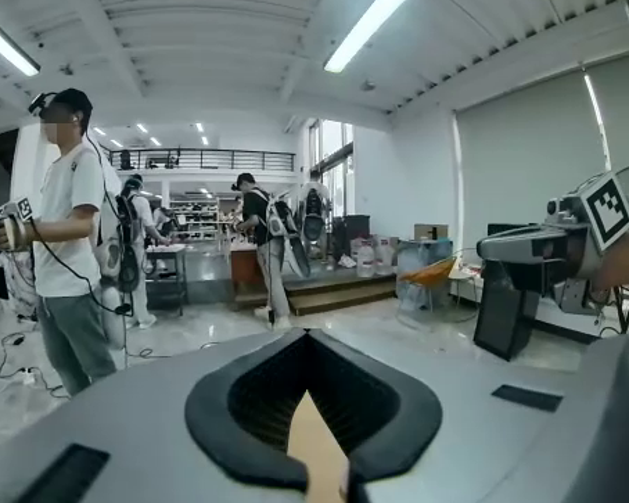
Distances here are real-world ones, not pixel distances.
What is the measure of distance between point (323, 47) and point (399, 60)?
0.935 metres

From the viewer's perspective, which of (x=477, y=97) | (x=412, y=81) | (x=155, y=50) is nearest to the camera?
(x=155, y=50)

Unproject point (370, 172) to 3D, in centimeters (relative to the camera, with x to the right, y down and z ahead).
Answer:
(116.3, -159.3, 399.0)

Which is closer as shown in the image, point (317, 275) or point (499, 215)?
point (499, 215)

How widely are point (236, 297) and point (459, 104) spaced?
3898mm

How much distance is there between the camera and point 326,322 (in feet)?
7.512

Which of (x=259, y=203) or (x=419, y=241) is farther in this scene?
(x=419, y=241)

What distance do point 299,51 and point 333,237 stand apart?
309.4 cm

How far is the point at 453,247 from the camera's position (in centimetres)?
255.7

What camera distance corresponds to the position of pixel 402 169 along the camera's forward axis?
320.6 cm

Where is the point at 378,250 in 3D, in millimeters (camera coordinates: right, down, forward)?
(1045, -9, 3337)

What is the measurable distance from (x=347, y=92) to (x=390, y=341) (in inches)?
126.85

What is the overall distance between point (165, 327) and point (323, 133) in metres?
5.990

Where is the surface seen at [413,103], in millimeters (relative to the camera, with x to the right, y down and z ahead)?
(1560, -2218, 2544)

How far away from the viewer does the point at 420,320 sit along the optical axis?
86.15 inches

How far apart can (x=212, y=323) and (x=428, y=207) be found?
10.641ft

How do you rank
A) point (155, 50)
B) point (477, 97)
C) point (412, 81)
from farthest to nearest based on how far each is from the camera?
point (412, 81) → point (477, 97) → point (155, 50)

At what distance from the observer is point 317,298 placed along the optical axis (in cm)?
267.5

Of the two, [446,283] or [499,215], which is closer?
[499,215]

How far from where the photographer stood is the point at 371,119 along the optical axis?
3045mm

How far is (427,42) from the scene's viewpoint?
4.432 feet

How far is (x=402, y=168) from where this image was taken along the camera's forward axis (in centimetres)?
320.1

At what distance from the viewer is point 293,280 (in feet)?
10.023
